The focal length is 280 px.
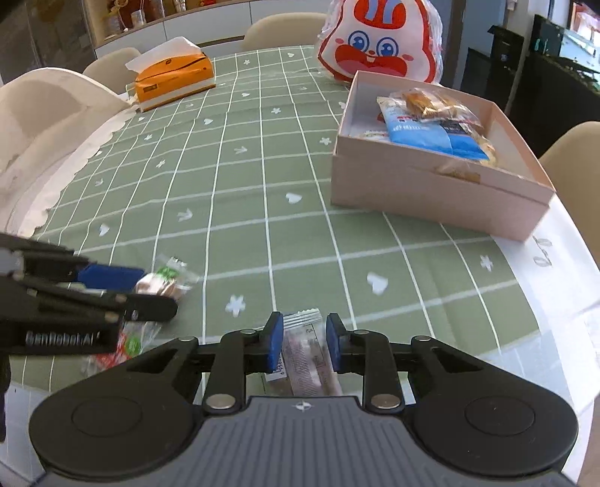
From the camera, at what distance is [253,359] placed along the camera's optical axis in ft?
0.281

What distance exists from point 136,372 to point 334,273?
15.3 centimetres

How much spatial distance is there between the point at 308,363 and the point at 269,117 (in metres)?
0.334

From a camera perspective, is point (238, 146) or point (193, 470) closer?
point (193, 470)

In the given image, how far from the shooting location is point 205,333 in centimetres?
17.4

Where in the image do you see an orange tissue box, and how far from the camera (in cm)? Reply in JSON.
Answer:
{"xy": [173, 78], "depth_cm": 40.5}

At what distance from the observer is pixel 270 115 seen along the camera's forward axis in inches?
14.11

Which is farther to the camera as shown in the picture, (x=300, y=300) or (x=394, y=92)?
(x=394, y=92)

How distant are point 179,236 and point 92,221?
5.18 inches

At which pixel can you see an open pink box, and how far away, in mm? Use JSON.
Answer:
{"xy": [431, 195], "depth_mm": 205}

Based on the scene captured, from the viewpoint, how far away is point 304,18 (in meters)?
0.673

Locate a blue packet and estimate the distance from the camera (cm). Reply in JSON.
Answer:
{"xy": [431, 135], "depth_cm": 21.6}

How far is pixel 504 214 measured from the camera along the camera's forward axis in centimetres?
19.4

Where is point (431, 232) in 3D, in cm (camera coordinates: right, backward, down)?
(10.7, -21.6, -1.7)

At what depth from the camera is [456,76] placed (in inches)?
85.35

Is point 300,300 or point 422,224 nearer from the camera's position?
point 300,300

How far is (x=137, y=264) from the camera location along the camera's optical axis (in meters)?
0.209

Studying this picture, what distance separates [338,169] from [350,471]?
20.3 centimetres

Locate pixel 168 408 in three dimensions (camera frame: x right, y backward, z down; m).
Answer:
(-0.029, -0.049, 0.034)

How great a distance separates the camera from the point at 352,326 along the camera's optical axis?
17.4 centimetres
